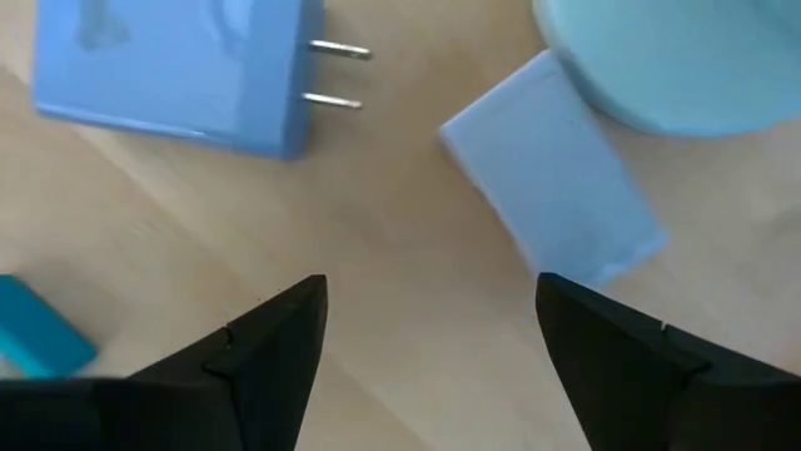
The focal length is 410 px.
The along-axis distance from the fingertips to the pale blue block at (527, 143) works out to 0.5 in.
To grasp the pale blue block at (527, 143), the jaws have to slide right.
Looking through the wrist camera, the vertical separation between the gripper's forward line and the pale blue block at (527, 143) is 1.5 in up.
